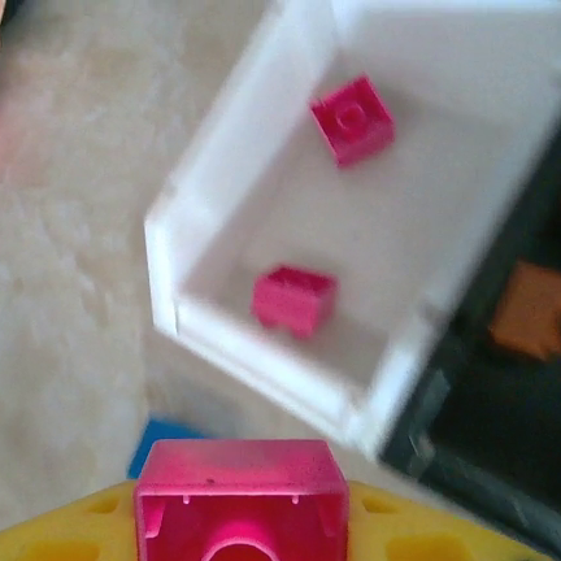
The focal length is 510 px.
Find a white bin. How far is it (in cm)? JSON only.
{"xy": [477, 78], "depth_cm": 22.4}
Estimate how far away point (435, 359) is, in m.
0.163
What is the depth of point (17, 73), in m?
0.375
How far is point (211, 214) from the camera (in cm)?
23.5
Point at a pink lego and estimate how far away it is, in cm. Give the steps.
Position in the image: (240, 520)
Edge pixels: (138, 531), (347, 531)
Span in pixels = 347 - 138 = 209 px
Physical span ≈ 2.9 cm
Depth = focal length * physical span / span in pixels = 510 * 2.9 / 209 = 7.1 cm
